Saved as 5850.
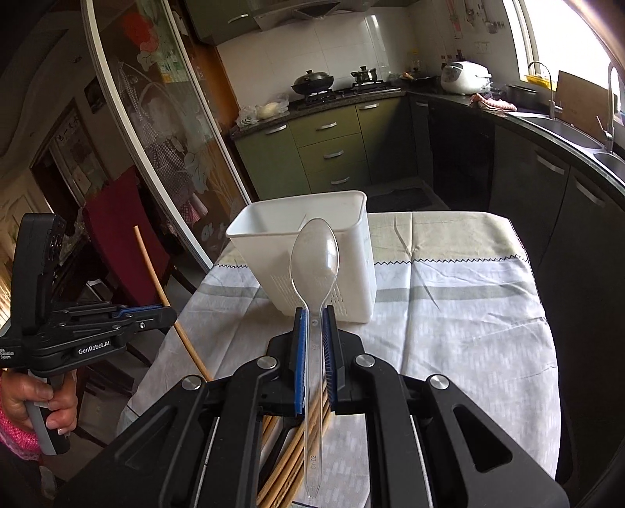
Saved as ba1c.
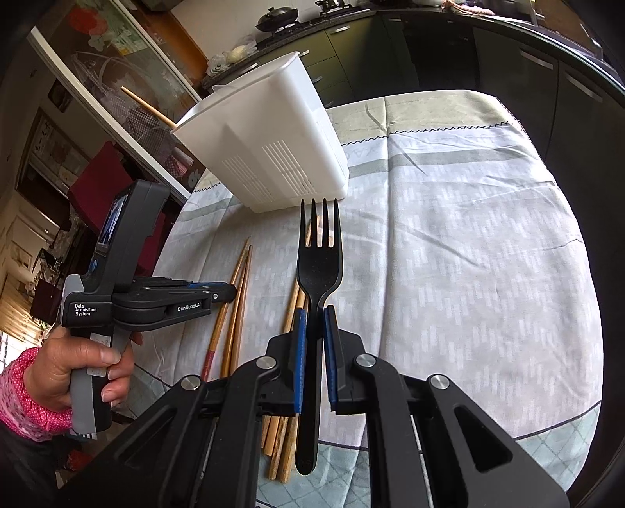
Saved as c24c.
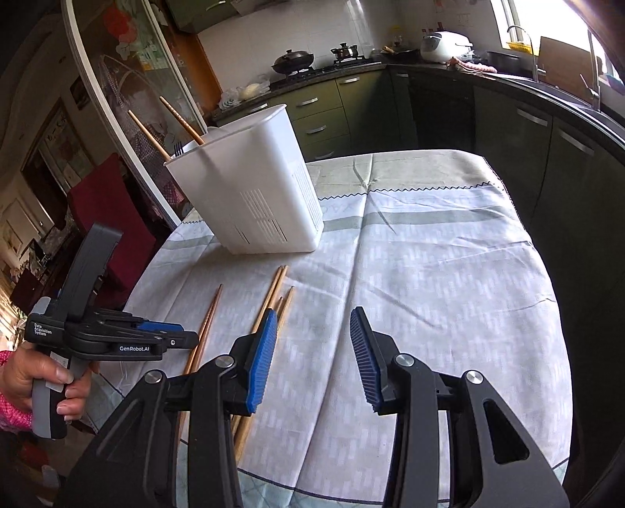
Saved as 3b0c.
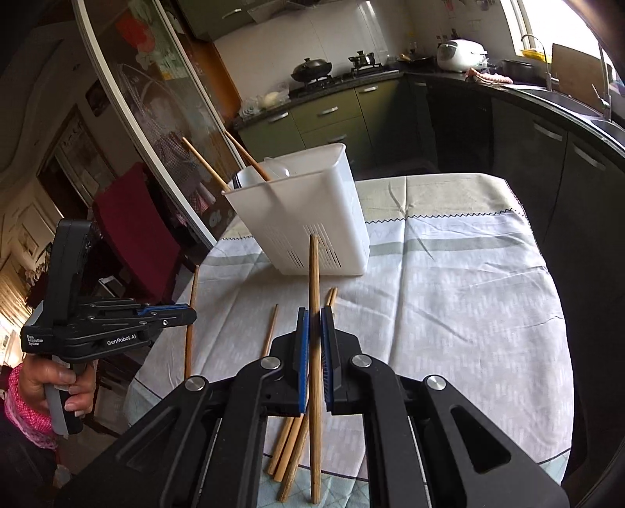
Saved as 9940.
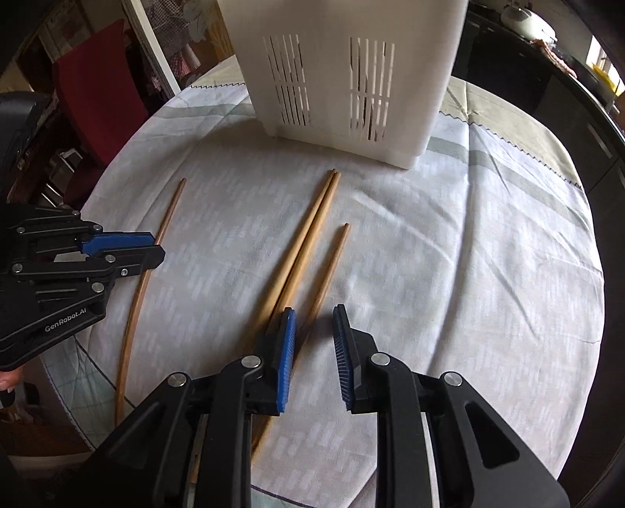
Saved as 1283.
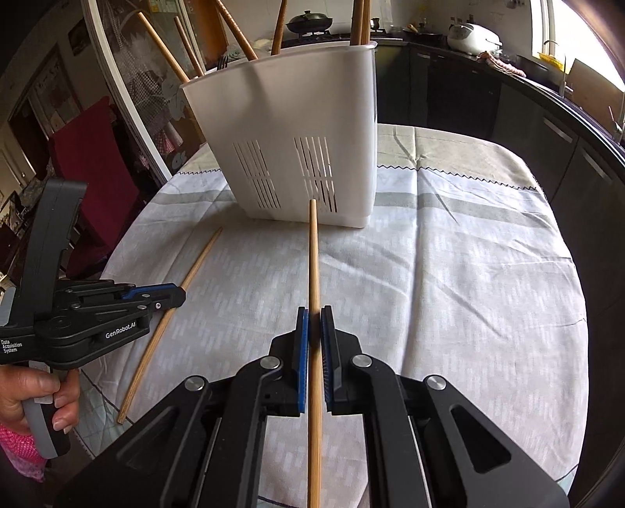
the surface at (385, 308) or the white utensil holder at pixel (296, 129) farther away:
the surface at (385, 308)
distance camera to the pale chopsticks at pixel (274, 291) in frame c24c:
25.4 cm
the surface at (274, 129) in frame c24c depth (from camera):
17.9 cm
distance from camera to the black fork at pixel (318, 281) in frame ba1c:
13.0 cm
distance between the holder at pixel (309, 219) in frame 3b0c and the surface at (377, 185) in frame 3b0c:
25.2 cm
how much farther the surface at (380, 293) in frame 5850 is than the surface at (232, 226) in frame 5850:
7.4 cm
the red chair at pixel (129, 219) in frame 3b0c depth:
83.8 cm
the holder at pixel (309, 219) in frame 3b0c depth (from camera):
25.3 cm
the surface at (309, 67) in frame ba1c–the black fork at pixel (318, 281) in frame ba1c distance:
167.5 cm
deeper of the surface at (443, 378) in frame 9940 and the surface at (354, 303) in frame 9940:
the surface at (354, 303) in frame 9940
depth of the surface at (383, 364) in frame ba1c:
7.6 cm
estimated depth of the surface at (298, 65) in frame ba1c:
14.9 cm
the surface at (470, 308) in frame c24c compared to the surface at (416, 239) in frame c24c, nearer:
the surface at (470, 308) in frame c24c
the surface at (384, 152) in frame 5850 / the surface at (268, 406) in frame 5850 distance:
182.5 cm
